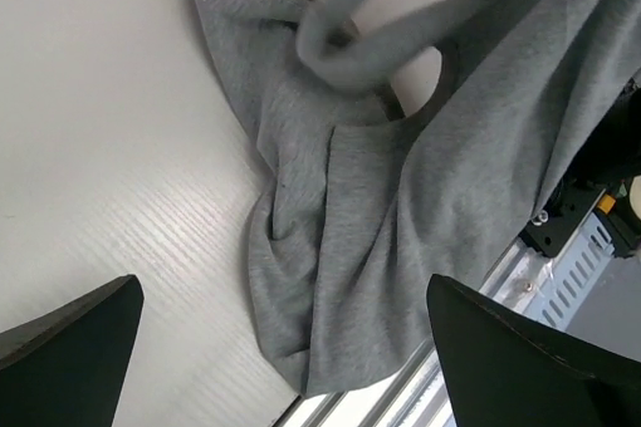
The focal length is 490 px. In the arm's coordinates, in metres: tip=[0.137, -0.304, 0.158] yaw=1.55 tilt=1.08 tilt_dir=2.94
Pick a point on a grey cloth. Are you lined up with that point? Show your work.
Grey cloth: pixel (378, 202)
Spot straight below the gripper: (203, 298)
Error right in the image ~ 0.100 m
Error up in the image ~ 0.057 m
Image right, in the arm's axes = (cos(yaw), sin(yaw)) = (cos(1.55), sin(1.55)) = (0.021, 1.000)
Image up, in the arm's axes = (-sin(yaw), cos(yaw)) = (-1.000, 0.021)
Move = error right * image right + error up * image up = 0.100 * (0.021, 1.000) + 0.057 * (-1.000, 0.021) = (-0.055, 0.101) m
Goal = tip + move = (0.137, -0.304) + (-0.055, 0.101) = (0.082, -0.203) m
Length of the move = sqrt((-0.055)**2 + 0.101**2) = 0.115 m
Lined up (within 0.02 m)? 0.115 >= 0.02, so no
